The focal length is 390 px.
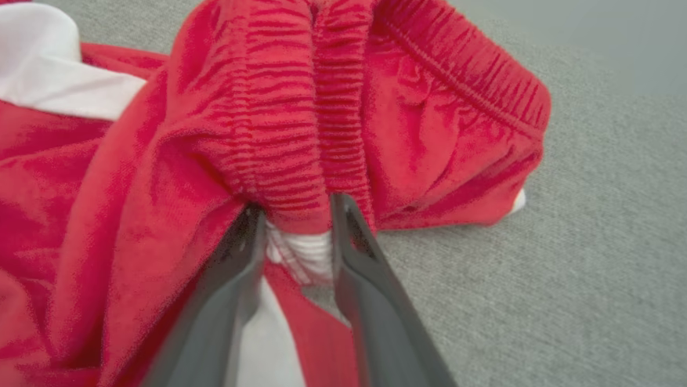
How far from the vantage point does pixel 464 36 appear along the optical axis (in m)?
0.119

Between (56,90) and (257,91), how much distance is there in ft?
0.222

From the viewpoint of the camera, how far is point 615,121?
221 millimetres

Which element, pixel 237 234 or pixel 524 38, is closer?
pixel 237 234

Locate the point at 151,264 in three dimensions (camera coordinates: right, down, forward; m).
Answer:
(-0.040, 0.015, 0.077)

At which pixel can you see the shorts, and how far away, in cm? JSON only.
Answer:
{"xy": [16, 152], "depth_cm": 9.9}

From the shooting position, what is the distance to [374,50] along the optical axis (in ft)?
0.391

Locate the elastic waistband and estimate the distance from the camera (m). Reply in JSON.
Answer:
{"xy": [283, 91], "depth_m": 0.088}

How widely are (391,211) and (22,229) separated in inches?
4.03

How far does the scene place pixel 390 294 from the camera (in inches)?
2.82

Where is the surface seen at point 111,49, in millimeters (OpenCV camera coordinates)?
(-91, -57, 139)

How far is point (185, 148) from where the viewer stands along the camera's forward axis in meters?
0.086

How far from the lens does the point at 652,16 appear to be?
488mm

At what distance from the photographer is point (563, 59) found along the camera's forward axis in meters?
0.250

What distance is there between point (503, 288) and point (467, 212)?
0.095 feet

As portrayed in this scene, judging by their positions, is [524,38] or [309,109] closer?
[309,109]

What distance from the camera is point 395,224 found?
13.1 centimetres

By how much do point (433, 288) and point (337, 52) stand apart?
0.263 feet

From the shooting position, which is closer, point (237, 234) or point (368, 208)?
point (237, 234)
